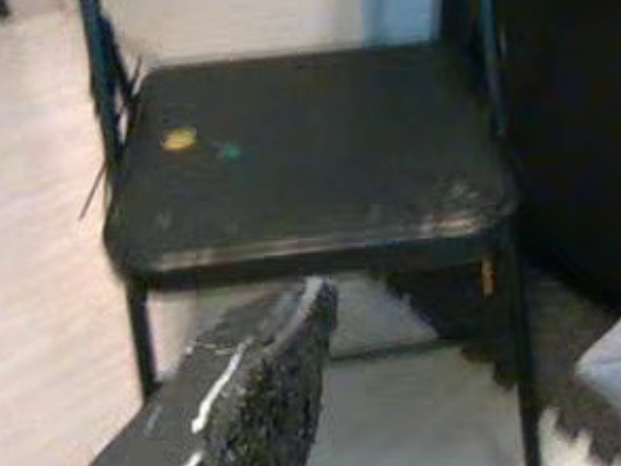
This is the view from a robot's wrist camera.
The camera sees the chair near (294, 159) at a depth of 85.6 centimeters.
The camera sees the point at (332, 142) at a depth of 86.8 centimeters.
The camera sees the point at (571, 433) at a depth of 102.6 centimeters.
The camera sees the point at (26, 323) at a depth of 126.6 centimeters.
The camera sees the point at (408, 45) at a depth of 99.0 centimeters.
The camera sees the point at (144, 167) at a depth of 87.5 centimeters.
